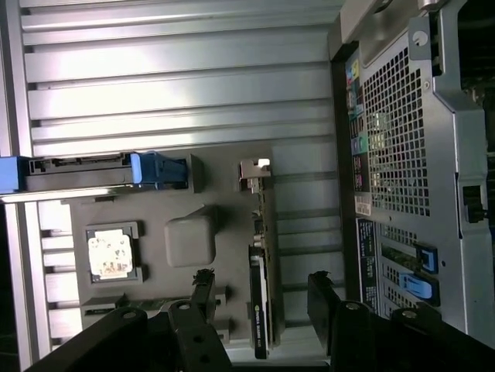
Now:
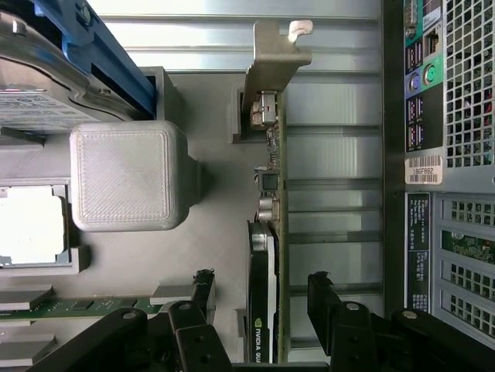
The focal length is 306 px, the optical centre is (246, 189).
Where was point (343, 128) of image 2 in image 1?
[313, 174]
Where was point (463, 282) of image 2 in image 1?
[392, 278]
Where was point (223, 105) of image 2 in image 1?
[229, 165]
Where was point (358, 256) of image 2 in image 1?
[328, 262]
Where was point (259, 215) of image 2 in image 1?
[254, 244]
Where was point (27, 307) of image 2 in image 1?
[112, 306]
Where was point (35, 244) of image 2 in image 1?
[115, 266]
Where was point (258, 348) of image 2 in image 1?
[258, 323]
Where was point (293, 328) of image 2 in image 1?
[287, 314]
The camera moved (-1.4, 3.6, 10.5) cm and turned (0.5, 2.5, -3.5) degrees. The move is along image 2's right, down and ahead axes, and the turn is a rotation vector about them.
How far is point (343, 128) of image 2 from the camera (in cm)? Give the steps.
Same point in image 1: (313, 174)
Lens distortion: small
Corrected for the turn = (313, 174) rotated by (-0.5, -2.5, 3.5) degrees = (300, 180)
Disparity in y = 180 - 128 = 52 px
Pixels from centre = 180 - 189 = -9 px
Depth = (focal length × move down - pixels from centre × move ahead) / disparity = (306 × 3.6 - (-9) × 10.5) / 52 = (1101.6 - (-94.5)) / 52 = 1196.1 / 52 = 23.0 cm
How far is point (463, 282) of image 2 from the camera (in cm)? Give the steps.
Same point in image 1: (392, 278)
Lens distortion: small
Corrected for the turn = (392, 278) rotated by (-0.5, -2.5, 3.5) degrees = (371, 287)
Disparity in x = 371 - 463 = -92 px
Pixels from centre = 371 - 246 = 125 px
Depth = (focal length × move right - pixels from centre × move ahead) / disparity = (306 × (-1.4) - 125 × 10.5) / (-92) = (-428.4 - 1312.5) / (-92) = -1740.9 / (-92) = 18.9 cm
